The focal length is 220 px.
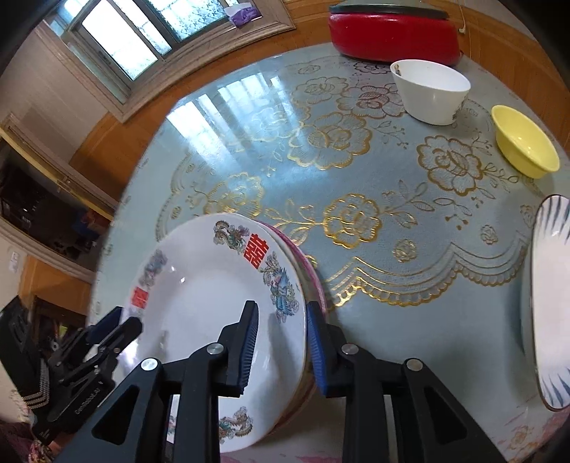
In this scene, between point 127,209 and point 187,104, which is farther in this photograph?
point 187,104

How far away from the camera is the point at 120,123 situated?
45.42 inches

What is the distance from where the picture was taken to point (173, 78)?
0.94 metres

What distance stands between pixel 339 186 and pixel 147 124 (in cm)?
172.1

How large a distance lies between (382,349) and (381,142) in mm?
218

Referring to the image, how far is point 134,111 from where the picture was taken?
108.6cm

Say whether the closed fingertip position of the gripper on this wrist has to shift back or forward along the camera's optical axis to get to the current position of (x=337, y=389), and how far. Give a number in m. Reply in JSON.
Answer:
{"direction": "back", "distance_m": 0.067}

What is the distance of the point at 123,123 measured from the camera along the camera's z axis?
3.818ft

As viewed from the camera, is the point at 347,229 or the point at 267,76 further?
the point at 267,76

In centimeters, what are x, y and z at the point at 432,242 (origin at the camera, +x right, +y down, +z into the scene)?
(13.0, -0.5, 15.4)

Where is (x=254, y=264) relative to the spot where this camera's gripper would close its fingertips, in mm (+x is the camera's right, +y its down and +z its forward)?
(-20, -24, 27)

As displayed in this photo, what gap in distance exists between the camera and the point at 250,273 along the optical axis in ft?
0.52

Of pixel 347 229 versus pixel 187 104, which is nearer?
pixel 347 229

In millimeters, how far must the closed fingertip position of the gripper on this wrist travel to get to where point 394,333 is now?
90

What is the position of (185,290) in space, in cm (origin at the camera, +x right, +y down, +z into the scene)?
(-8.9, 4.0, 18.8)

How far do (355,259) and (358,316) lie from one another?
48mm

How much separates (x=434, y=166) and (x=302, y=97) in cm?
25.2

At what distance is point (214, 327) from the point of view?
0.16 metres

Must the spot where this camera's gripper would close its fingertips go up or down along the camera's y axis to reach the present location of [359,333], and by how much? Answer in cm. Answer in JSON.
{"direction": "down", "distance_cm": 2.9}

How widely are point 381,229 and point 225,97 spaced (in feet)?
1.63

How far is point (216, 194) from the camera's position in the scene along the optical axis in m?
0.27

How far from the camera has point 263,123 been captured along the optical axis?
0.31m

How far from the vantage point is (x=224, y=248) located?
0.18 meters

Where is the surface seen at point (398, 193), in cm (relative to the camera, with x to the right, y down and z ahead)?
(11.3, -5.2, 18.3)

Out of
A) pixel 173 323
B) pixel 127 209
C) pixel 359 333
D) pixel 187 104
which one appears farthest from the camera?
pixel 187 104

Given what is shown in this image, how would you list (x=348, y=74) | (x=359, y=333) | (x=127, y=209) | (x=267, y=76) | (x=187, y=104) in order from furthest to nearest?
(x=187, y=104) → (x=267, y=76) → (x=127, y=209) → (x=348, y=74) → (x=359, y=333)

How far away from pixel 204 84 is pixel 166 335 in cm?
145.6
